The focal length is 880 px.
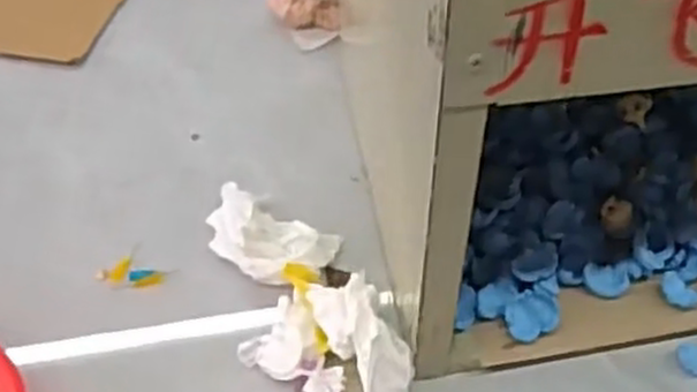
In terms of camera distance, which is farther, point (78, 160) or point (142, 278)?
point (78, 160)

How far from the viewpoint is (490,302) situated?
1.679 feet

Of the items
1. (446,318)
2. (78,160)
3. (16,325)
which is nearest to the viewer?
(446,318)

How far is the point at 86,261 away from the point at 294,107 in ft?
0.60

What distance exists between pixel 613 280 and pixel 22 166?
0.40 meters

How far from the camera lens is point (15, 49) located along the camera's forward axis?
70.0cm

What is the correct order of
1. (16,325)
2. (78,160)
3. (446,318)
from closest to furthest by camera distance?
(446,318) < (16,325) < (78,160)

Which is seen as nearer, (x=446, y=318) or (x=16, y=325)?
(x=446, y=318)

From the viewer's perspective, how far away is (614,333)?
0.51 meters

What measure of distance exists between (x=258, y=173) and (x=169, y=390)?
16.9cm

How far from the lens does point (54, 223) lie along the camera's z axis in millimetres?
594

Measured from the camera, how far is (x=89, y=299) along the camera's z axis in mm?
549

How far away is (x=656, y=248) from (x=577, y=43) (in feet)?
0.75

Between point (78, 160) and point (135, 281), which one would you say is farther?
point (78, 160)

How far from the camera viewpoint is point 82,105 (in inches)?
26.21

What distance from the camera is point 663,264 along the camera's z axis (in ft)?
1.69

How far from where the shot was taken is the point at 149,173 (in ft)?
2.03

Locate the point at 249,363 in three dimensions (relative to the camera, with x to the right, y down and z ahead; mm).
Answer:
(-55, 95, 510)

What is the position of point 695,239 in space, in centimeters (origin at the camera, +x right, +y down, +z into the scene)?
(21.6, 2.7, 52.8)

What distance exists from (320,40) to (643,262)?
0.32 m

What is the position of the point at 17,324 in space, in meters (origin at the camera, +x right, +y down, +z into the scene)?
(-0.191, 0.075, 0.536)

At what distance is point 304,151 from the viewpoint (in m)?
0.63

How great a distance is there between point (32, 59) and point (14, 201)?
5.55 inches
